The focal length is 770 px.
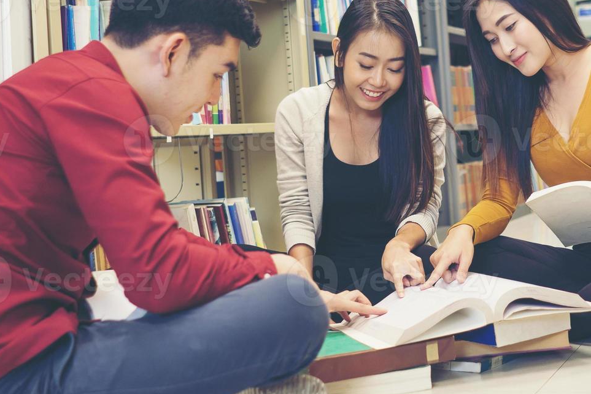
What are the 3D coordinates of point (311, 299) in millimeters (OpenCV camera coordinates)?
(22, 138, 1051)

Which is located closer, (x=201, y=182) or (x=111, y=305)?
(x=111, y=305)

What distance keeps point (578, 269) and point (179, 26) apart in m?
1.11

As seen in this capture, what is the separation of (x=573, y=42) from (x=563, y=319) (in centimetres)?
63

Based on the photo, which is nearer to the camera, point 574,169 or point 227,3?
point 227,3

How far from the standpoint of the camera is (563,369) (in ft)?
4.57

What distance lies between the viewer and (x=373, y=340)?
132 cm

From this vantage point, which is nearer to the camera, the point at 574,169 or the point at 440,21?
the point at 574,169

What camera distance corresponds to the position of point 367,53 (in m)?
1.63

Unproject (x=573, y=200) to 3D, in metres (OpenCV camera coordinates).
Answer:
(0.53, 0.01, 1.44)

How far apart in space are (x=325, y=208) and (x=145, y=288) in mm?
888

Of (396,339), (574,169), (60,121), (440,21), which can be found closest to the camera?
(60,121)

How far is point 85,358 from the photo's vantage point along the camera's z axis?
985mm

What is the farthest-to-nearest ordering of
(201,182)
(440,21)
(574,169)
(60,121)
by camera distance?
(440,21), (201,182), (574,169), (60,121)

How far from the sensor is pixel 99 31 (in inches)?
69.1

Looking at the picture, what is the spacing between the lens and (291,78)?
2337 millimetres

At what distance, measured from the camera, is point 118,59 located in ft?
3.45

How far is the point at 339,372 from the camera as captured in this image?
128 centimetres

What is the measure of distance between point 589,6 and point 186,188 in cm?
468

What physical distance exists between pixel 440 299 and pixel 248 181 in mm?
1197

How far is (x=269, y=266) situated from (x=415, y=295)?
0.40m

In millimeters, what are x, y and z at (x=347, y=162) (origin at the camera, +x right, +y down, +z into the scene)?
(119, -79, 1774)

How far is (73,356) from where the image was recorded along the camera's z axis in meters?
0.99
